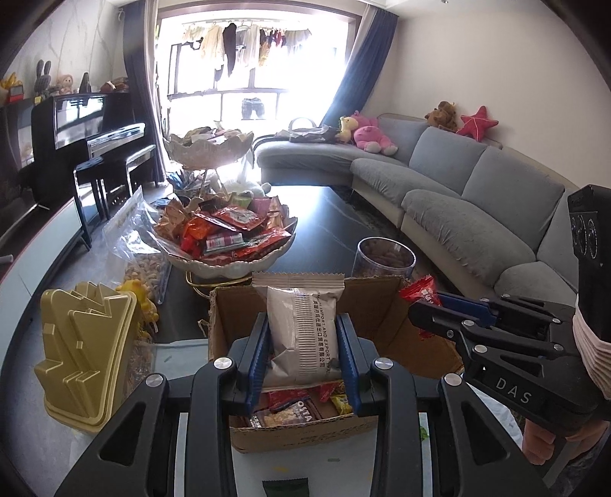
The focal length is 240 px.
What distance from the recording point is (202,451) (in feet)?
0.130

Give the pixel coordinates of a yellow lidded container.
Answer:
[88,352]

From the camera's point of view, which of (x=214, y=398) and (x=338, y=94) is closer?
(x=214, y=398)

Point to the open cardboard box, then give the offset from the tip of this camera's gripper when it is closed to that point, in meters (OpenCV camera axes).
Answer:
(386,302), offset (0.112, 0.022, 0.166)

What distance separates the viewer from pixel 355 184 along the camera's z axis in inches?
69.67

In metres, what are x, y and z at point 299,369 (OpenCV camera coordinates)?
(-0.001, 0.044, 0.087)

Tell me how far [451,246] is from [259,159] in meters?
1.451

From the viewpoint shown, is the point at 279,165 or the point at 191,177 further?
the point at 279,165

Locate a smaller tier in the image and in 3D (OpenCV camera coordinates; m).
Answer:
(208, 151), at (-0.166, -0.192, 0.361)

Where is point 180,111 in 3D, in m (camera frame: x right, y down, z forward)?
(-2.015, -2.451, 2.921)

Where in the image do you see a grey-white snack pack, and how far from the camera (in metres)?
[300, 329], 0.096 metres

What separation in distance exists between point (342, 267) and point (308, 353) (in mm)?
454

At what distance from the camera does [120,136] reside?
3.883 ft

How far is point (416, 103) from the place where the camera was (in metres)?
1.856

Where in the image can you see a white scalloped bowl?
(225,264)

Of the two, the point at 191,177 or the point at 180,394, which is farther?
the point at 191,177

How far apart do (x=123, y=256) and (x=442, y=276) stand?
1.375m

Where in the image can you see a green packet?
[286,488]

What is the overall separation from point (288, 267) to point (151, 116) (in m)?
2.339

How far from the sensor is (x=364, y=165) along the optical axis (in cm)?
155.3

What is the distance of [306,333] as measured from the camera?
0.095 metres

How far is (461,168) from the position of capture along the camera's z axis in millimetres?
1324

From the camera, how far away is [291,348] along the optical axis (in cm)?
9.0
